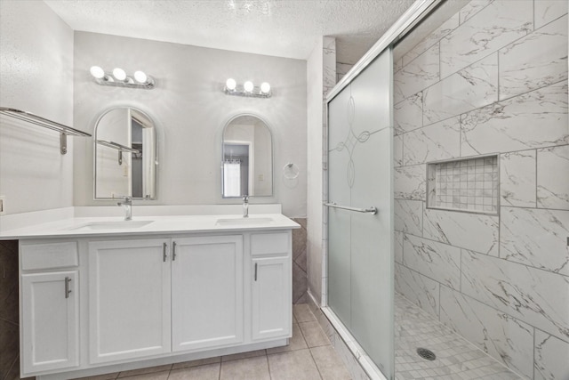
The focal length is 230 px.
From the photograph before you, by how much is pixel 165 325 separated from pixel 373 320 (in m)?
1.24

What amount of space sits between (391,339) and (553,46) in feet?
5.58

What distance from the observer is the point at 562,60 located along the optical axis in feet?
3.75

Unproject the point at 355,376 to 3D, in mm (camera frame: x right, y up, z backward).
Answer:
(421, -1112, -1386)

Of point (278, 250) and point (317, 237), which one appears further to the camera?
point (317, 237)

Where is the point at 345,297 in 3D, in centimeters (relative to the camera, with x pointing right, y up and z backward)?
(44, -77, -167)

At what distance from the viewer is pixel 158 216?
1.96m

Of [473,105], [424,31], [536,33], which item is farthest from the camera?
[424,31]

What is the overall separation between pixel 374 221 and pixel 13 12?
2.43 m

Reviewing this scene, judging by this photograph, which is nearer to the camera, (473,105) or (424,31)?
(473,105)

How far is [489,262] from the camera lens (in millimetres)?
1491

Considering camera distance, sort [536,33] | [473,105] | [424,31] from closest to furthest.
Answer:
[536,33], [473,105], [424,31]

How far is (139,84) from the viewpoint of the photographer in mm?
1938

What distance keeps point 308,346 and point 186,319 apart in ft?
2.89

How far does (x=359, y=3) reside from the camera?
160 cm

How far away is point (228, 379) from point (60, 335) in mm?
980

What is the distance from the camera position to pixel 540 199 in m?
1.23

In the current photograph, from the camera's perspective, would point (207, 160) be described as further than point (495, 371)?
Yes

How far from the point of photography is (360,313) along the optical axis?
1460mm

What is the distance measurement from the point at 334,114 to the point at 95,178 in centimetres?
200

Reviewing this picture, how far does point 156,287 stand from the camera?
1416 mm

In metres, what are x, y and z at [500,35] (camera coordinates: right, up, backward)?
(1.33, 0.96, -1.44)

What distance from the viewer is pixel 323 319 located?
1.87m
